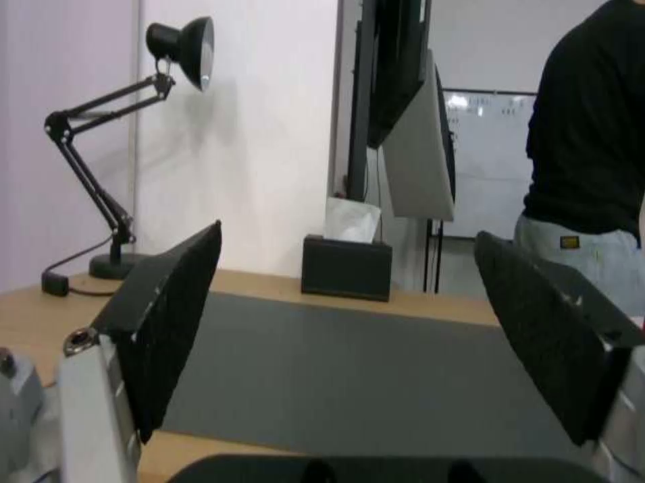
[request] Tell me how far into the scene the surface at (236, 60) sits, measured from the camera. I need it in centimetres. Tell me briefly.
[reply] Maybe 87.5 cm.
[request] Tell me how far into the scene the surface at (448, 247) sits, measured from the camera. I need it in centimetres. Tell me briefly.
[reply] Maybe 275.3 cm.
[request] Tell me how far into the scene the surface at (317, 347) sits, measured from the camera. I need it in centimetres. Tell me briefly.
[reply] Maybe 46.7 cm.
[request] Tell me how far into the scene the surface at (502, 29) sits, measured from the camera. I need it in centimetres. Tell me briefly.
[reply] Maybe 262.4 cm.
